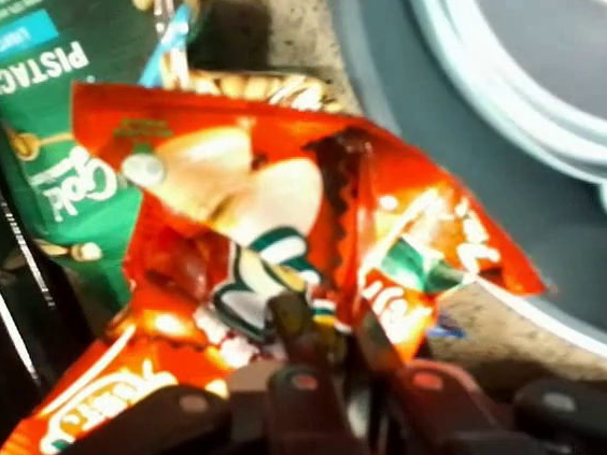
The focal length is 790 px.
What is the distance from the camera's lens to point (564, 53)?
0.28 meters

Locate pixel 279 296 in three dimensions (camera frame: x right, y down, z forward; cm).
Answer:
(-0.5, 1.4, 15.9)

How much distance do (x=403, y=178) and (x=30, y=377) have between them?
0.674 feet

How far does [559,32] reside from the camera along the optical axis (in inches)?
11.34

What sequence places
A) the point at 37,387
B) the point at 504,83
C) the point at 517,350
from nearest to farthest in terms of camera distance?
the point at 504,83
the point at 37,387
the point at 517,350

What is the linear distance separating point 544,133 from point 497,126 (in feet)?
0.05

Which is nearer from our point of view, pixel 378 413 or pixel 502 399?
pixel 378 413

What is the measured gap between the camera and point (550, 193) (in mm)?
282

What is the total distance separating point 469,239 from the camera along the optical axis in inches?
6.51

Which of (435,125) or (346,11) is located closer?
(346,11)

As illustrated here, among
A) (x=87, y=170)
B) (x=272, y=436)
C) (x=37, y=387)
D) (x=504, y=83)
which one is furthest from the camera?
(x=37, y=387)

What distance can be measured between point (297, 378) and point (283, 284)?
0.111 ft

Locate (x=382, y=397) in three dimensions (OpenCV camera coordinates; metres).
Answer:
(0.014, 0.030, 0.142)

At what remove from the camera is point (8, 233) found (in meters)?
0.31

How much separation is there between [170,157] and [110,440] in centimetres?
6.9

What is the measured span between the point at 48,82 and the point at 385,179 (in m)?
0.15

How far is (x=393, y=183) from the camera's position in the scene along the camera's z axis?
161 millimetres

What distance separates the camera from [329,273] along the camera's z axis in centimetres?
15.8

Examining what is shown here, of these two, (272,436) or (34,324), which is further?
(34,324)

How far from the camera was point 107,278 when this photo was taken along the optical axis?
33.1 cm

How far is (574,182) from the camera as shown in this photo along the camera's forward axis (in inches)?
11.46

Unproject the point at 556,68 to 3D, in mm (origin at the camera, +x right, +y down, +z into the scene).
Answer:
(81, -51, 277)

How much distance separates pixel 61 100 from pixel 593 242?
18.5 centimetres
